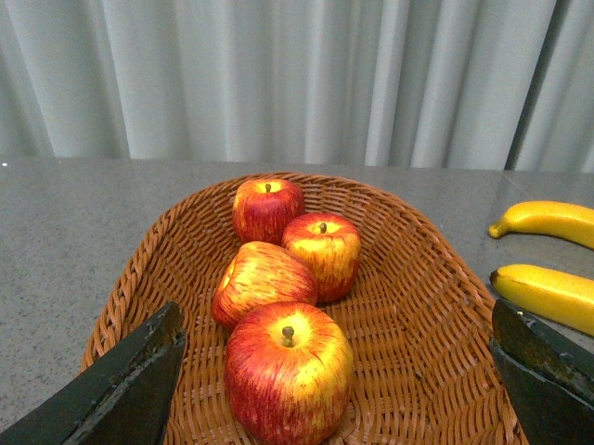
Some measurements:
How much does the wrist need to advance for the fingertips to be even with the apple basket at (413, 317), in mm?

134 millimetres in the pointing direction.

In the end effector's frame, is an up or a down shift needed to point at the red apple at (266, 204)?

It's down in the gripper's frame.

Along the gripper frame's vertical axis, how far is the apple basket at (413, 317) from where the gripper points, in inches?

You'd move 5.2 inches down.

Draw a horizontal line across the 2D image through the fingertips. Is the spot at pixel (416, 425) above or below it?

In the 2D image, the spot at pixel (416, 425) is below the fingertips.

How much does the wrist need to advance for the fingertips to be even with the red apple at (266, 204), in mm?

214 millimetres in the pointing direction.

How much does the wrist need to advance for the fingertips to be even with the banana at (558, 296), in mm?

157 millimetres in the pointing direction.

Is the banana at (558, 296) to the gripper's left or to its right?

Right.

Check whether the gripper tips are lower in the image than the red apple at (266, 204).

Yes.

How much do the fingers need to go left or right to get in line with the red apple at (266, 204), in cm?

Close to 3.5 centimetres left.

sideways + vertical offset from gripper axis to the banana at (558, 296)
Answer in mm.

Move the gripper 208 millimetres right and 132 millimetres down.

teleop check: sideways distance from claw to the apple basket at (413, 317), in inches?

Just about 3.2 inches right.

